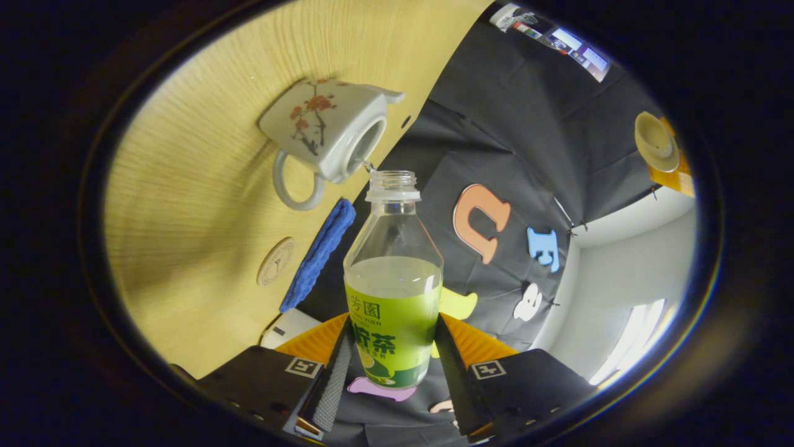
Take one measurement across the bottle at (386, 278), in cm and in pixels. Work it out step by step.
Actual span ~ 5.6 cm
Opposite edges: (344, 278), (442, 280)
Span in pixels = sqrt((442 - 344)**2 + (280 - 278)**2) = 98 px
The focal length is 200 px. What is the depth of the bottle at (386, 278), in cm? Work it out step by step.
Distance = focal length * actual span / span in pixels = 200 * 5.6 / 98 = 11.4 cm
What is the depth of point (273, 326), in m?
0.375
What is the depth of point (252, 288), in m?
0.221
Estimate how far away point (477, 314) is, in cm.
77.2
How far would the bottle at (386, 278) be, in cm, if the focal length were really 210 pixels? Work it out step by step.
Distance = focal length * actual span / span in pixels = 210 * 5.6 / 98 = 12.0 cm
